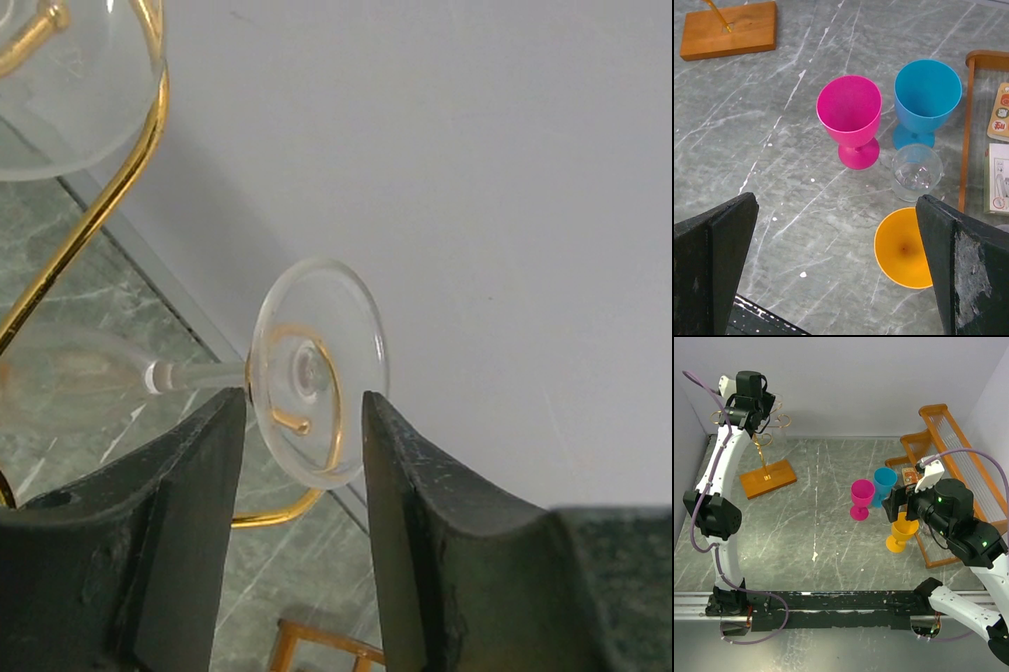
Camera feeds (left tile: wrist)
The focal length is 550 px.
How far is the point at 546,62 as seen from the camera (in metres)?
0.25

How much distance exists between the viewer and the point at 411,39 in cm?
26.5

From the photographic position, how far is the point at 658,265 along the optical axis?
11.57 inches

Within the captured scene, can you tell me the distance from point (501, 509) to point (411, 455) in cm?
2.7

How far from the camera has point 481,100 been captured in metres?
0.27

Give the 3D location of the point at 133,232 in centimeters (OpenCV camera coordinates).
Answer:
(-18.0, -9.3, 48.3)

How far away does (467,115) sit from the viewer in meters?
0.28

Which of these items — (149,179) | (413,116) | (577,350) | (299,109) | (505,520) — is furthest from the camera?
(149,179)

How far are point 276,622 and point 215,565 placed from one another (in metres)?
0.57

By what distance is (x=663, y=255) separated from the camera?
0.29 meters

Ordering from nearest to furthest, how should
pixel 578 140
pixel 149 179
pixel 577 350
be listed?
pixel 578 140 < pixel 577 350 < pixel 149 179

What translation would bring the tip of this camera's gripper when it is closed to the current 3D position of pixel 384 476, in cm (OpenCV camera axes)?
(1.0, 0.5, -5.3)

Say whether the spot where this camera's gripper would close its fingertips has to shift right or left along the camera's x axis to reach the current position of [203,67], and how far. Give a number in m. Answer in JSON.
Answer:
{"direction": "left", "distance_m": 0.079}

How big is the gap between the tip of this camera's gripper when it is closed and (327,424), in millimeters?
23

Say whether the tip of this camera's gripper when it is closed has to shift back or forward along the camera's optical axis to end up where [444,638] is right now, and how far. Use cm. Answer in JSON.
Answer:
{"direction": "back", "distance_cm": 8.8}

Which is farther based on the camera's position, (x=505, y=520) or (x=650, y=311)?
(x=650, y=311)

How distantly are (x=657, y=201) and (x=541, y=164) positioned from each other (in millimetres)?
57

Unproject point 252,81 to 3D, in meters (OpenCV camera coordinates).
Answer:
(-0.049, -0.151, 0.323)

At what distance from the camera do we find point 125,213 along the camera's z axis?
47.5 cm

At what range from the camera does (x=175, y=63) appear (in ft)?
1.11

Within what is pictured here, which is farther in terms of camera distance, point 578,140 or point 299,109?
point 299,109

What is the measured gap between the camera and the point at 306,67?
0.30 meters

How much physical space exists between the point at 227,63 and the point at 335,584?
0.61 meters

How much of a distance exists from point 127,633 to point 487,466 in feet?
1.66

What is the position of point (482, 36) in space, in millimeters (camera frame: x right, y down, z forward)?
(67, -137, 249)

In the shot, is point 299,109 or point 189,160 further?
point 189,160
